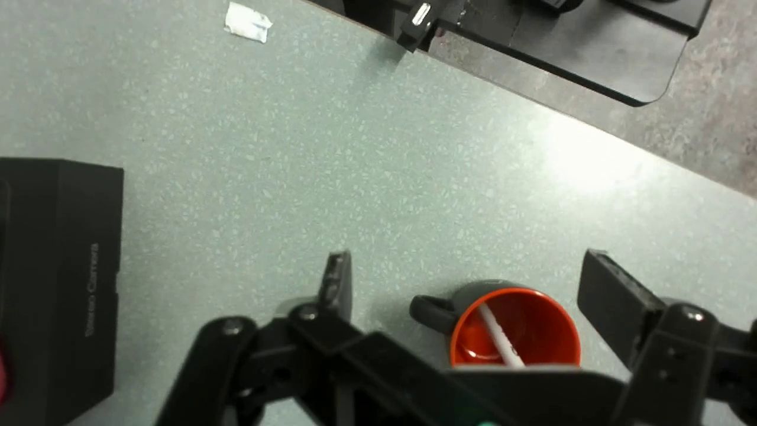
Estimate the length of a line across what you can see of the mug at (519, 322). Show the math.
Real span ≈ 10.3 cm
Edges: (420, 323), (573, 322)
Span in pixels = √((573 - 420)² + (323 - 322)²) = 153 px
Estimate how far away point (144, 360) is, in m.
0.389
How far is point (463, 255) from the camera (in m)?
0.382
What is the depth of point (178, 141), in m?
0.384
